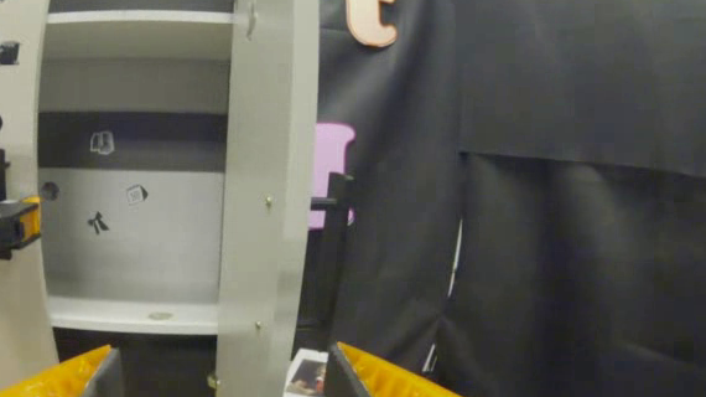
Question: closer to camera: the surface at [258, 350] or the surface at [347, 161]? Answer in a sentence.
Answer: I'd say the surface at [258, 350].

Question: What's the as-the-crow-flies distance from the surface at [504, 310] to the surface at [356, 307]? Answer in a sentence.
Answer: That's roughly 466 millimeters.

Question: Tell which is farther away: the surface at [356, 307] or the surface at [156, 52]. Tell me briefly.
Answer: the surface at [356, 307]

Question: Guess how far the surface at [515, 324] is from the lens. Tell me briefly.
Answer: Approximately 1086 millimeters.

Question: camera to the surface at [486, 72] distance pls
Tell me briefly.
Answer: Around 1103 millimeters.

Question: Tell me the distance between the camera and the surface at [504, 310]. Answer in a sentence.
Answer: The depth is 1117 millimeters.

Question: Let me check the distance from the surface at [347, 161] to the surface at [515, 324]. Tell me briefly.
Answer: Around 745 millimeters, point to point.

